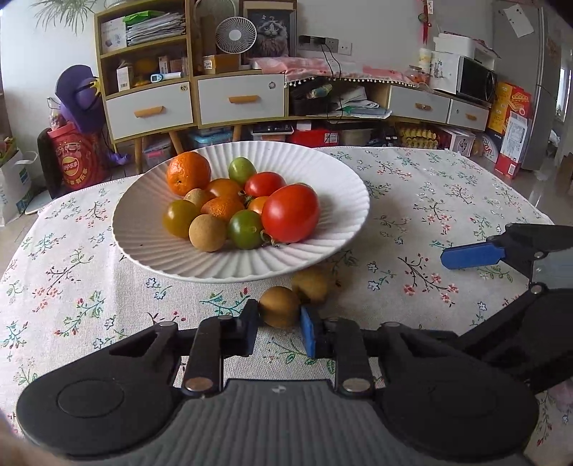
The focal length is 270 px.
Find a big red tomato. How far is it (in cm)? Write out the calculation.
Location: (291, 211)
Edge pixels: (261, 217), (319, 209)
Span in pixels = sqrt((319 - 261)**2 + (217 - 209)**2) = 59 px
Physical span ~ 3.7 cm
Distance from the camera = focal length * physical span / span in pixels = 270 * 3.7 / 59 = 16.9 cm
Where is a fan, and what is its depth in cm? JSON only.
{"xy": [235, 34], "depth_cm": 87.0}
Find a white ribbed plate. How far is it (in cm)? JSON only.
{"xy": [140, 233], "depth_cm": 17.9}
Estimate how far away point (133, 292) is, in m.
0.178
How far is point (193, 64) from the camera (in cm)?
84.9
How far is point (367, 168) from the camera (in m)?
0.344
